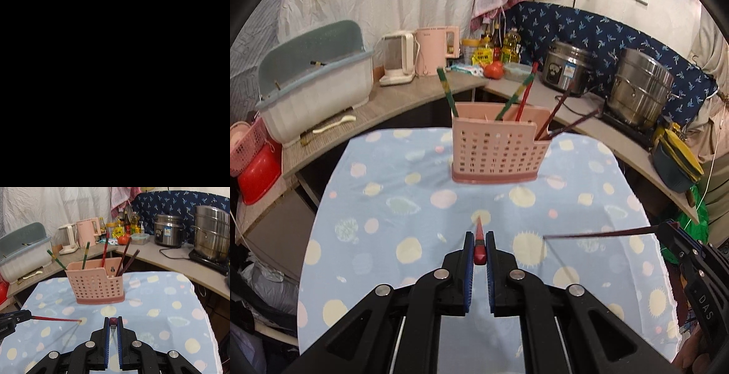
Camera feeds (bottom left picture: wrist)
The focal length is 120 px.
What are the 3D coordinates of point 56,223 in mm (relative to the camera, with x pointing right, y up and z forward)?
(-483, 490, 833)

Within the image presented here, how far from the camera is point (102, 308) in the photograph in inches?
15.87

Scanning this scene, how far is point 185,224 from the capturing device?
2.882 ft

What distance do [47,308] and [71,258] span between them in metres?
0.407

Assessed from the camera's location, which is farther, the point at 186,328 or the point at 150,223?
the point at 150,223

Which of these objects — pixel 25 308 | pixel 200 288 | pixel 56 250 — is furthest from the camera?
pixel 56 250

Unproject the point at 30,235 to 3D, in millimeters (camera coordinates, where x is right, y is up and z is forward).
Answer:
(-597, 343, 654)

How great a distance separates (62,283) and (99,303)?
25.3 centimetres

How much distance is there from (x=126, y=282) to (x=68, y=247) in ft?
1.959

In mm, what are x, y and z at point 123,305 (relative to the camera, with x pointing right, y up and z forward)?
(28, -86, 407)

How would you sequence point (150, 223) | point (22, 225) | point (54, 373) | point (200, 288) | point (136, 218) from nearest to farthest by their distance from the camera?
1. point (54, 373)
2. point (200, 288)
3. point (22, 225)
4. point (136, 218)
5. point (150, 223)

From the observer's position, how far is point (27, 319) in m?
0.161

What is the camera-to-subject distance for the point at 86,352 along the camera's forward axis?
0.205 feet

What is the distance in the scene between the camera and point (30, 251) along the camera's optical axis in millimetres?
560

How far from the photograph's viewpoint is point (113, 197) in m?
1.058

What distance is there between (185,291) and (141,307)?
0.187m

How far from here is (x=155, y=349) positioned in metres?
0.252

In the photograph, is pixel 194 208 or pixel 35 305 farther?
pixel 194 208

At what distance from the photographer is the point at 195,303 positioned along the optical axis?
0.346m

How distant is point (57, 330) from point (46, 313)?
11.1 centimetres

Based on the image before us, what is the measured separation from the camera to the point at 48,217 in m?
0.763

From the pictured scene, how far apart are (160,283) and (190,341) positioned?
0.275 metres

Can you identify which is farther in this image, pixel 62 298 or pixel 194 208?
pixel 194 208
